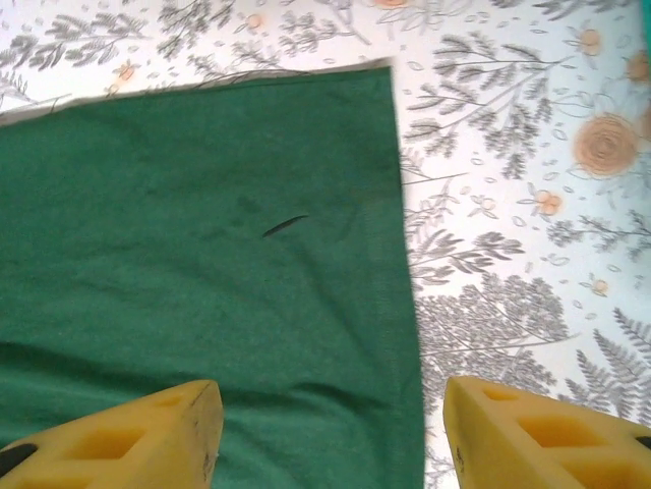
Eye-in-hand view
> Depth to pixel x=201, y=441, please. Tell me briefly.
Pixel x=201, y=441 sits 3.2 inches from the camera.
> Depth to pixel x=47, y=124, please. Tell me briefly.
Pixel x=47, y=124 sits 11.0 inches from the camera.
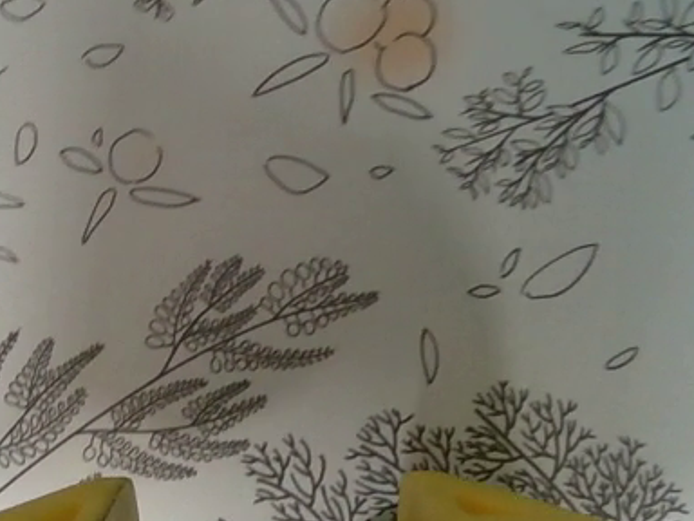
> Depth to pixel x=523, y=189, please. Tell me briefly.
Pixel x=523, y=189 sits 3.9 inches from the camera.
> Depth to pixel x=644, y=368, please. Tell me briefly.
Pixel x=644, y=368 sits 3.9 inches from the camera.
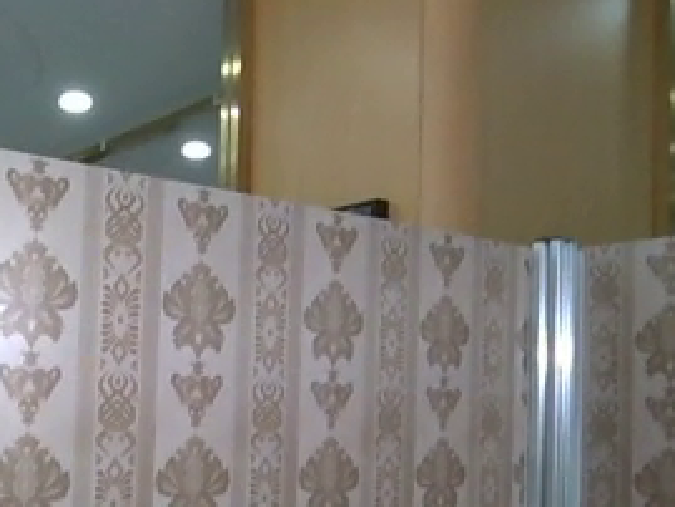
> Depth to pixel x=252, y=3, please. Tell me briefly.
Pixel x=252, y=3 sits 99.5 inches from the camera.
> Depth to pixel x=267, y=139, please. Tell me briefly.
Pixel x=267, y=139 sits 95.9 inches from the camera.
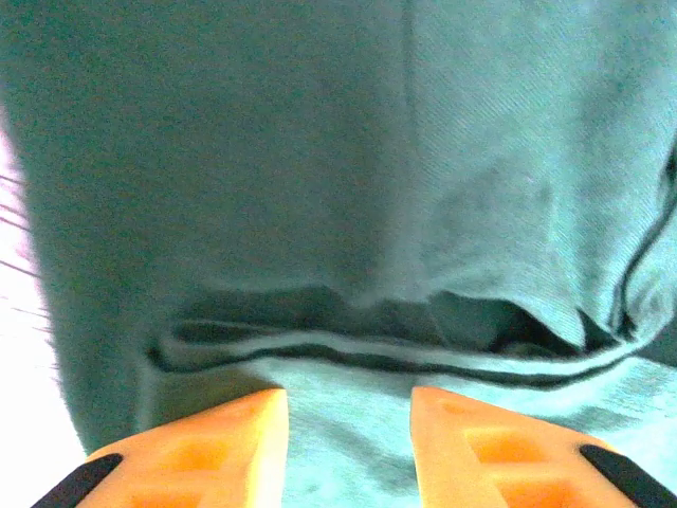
> Depth to pixel x=224, y=58, please. Tell me briefly.
Pixel x=224, y=58 sits 2.5 inches from the camera.
> Depth to pixel x=380, y=138, please. Tell me briefly.
Pixel x=380, y=138 sits 2.9 inches from the camera.
